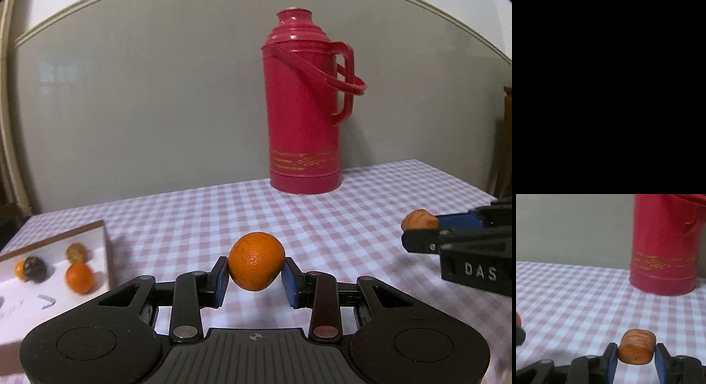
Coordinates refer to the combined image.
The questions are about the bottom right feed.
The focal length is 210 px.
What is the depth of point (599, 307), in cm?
36.5
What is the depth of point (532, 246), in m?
0.582
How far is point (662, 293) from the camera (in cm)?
41.3
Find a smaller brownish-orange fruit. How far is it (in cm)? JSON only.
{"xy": [637, 347], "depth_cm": 13.4}
